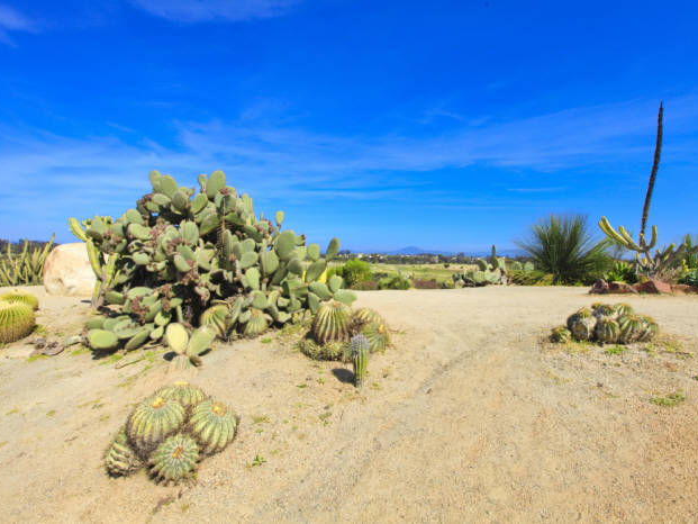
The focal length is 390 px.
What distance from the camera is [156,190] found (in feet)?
19.0

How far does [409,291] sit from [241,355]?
5956 millimetres

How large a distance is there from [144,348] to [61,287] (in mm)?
6114

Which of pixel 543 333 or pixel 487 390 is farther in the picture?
pixel 543 333

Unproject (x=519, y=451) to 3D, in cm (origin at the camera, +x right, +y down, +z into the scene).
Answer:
(121, 134, 274)

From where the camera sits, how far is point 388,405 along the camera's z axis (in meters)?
3.56

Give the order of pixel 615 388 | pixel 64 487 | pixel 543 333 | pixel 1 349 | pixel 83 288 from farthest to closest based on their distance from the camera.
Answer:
pixel 83 288, pixel 1 349, pixel 543 333, pixel 615 388, pixel 64 487

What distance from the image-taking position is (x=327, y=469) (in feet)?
9.24

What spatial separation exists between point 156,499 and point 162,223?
4.01 meters

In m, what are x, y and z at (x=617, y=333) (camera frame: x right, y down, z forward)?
(2.81, 0.75, 4.05)

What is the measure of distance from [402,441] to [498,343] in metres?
2.07

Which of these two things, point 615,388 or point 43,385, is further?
point 43,385

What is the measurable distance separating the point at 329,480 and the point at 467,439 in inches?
42.0

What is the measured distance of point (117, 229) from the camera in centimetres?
575

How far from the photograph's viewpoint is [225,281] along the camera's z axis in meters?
5.51

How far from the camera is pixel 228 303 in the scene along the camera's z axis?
17.5 feet

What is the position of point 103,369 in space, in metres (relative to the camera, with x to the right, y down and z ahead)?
(-3.00, 1.32, 4.76)

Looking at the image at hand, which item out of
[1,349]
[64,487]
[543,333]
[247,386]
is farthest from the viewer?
[1,349]

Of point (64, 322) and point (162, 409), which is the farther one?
point (64, 322)

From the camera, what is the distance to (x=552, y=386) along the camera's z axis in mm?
3450

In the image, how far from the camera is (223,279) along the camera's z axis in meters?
5.45

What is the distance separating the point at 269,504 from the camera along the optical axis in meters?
2.55

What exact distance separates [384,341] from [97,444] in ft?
9.67
